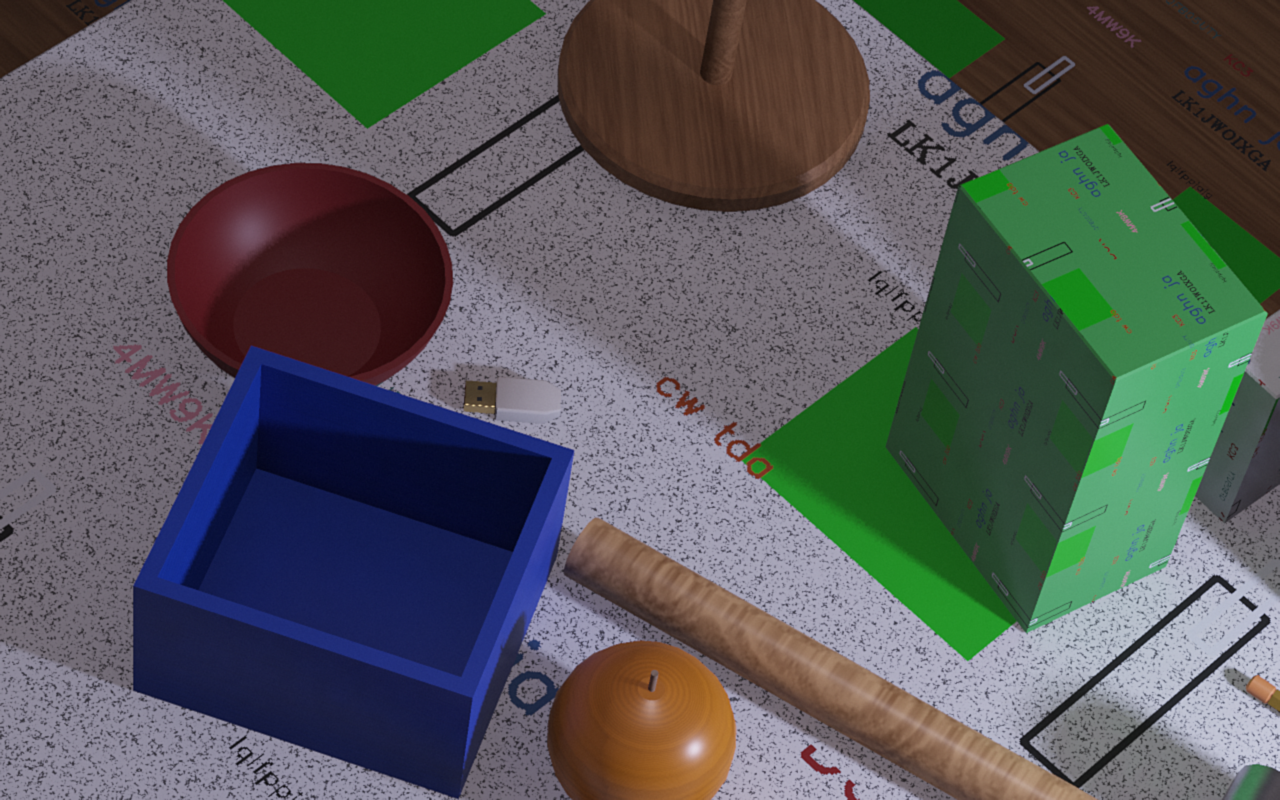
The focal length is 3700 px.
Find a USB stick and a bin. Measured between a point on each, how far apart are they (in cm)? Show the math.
USB stick: at (514, 399), depth ≈ 140.9 cm
Bin: at (352, 561), depth ≈ 136.3 cm
Gap across the image ≈ 8.3 cm
Depth gap = 140.9 - 136.3 = 4.6 cm
Total distance = sqrt(gap across the image^2 + depth gap^2) = sqrt(8.3^2 + 4.6^2) = 9.5 cm
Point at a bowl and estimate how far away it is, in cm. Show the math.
Position in the image: (310, 271)
Opposite edges: (167, 265), (452, 279)
Size in the image = sqrt((452 - 167)^2 + (279 - 265)^2) = 285 px
Actual size ≈ 10.8 cm
Depth = focal length * actual size / size in the image = 3700 * 10.8 / 285 = 140.2 cm
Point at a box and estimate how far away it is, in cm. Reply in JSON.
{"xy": [1070, 375], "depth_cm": 127.9}
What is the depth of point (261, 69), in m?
1.504
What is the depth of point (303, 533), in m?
1.368
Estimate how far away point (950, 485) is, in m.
1.388
